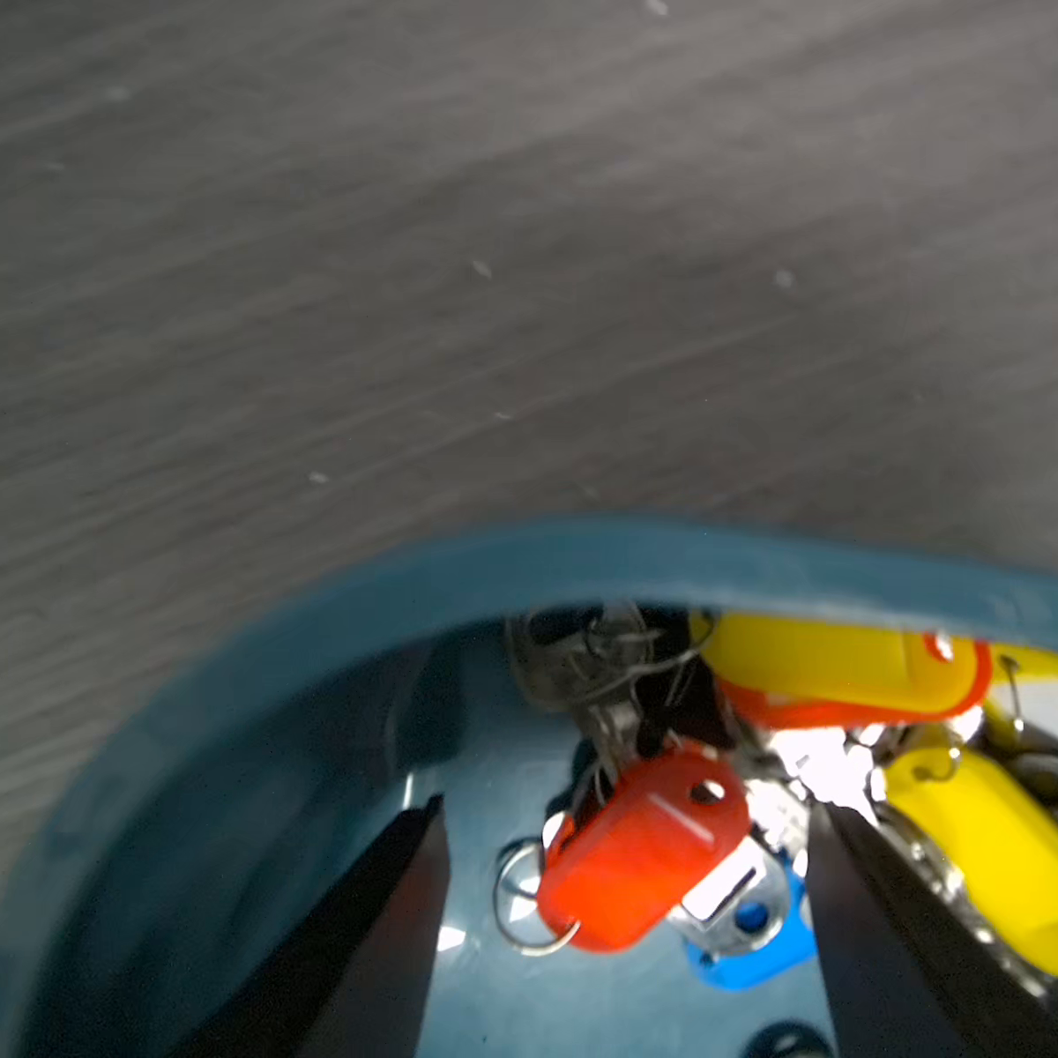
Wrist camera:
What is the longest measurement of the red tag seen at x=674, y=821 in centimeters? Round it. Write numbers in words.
four centimetres

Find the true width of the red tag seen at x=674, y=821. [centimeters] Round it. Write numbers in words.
two centimetres

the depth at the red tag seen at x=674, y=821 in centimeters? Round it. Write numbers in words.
ten centimetres

